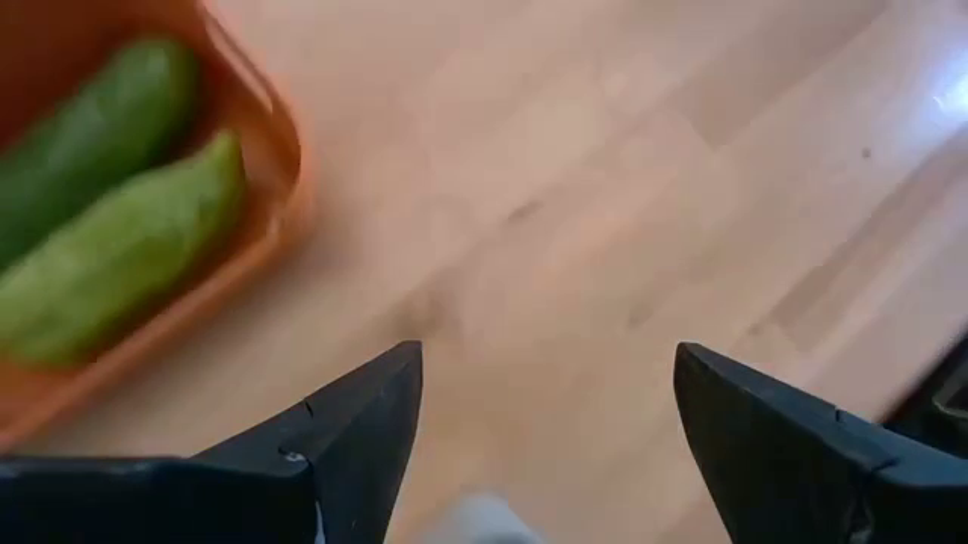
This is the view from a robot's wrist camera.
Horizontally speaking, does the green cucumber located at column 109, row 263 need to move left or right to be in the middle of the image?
Right.
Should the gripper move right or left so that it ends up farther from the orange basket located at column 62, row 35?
Right.
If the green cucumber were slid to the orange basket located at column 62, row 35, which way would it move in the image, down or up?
Up.
